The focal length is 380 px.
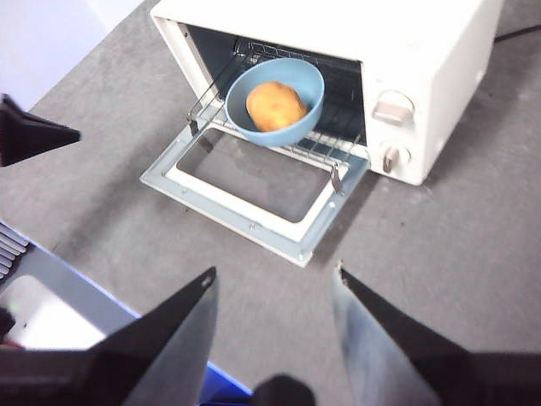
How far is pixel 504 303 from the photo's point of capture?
0.396 meters

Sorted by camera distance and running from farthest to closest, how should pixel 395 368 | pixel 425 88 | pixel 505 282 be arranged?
1. pixel 505 282
2. pixel 425 88
3. pixel 395 368

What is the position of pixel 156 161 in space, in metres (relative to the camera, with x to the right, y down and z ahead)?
(-0.172, -0.063, 0.586)

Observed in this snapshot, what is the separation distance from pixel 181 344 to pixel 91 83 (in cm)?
81.8

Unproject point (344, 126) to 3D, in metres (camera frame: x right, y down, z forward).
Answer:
(0.093, -0.096, 0.484)

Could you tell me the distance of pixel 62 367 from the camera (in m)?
0.055

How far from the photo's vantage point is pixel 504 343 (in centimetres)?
37.8

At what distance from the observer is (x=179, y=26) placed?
0.465 m

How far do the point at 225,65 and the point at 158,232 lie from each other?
25.5 cm

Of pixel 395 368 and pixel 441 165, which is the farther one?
pixel 441 165

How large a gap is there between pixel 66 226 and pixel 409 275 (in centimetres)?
50.5

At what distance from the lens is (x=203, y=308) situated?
0.355 feet

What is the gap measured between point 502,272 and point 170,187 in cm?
42.9

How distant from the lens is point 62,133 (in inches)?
16.58

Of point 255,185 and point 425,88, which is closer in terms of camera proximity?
point 425,88

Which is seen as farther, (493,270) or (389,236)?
(389,236)

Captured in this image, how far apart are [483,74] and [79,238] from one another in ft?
2.019

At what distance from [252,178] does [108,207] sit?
0.757ft

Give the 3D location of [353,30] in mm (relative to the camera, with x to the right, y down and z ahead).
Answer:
(77, -161, 360)

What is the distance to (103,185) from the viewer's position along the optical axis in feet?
2.076

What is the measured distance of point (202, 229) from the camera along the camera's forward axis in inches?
21.44

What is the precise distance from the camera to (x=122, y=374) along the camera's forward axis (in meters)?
0.064

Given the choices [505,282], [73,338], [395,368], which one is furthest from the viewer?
[73,338]
